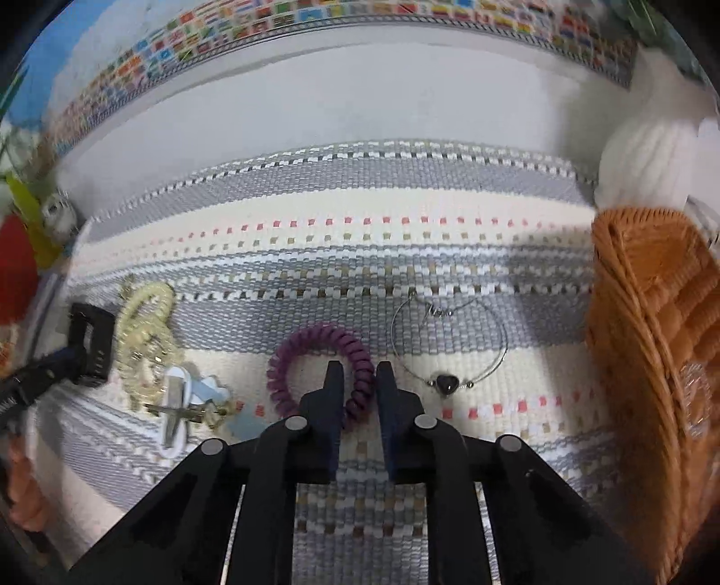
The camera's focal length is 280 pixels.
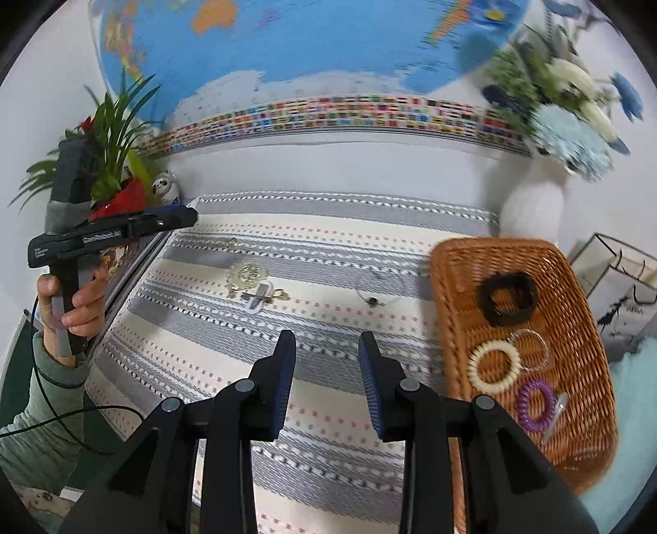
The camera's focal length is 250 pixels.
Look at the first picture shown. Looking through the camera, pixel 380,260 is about 16 cm away.
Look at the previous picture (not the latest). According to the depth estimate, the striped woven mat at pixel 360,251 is 17 cm from the camera.
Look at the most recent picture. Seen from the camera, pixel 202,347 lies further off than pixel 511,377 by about 11 cm.
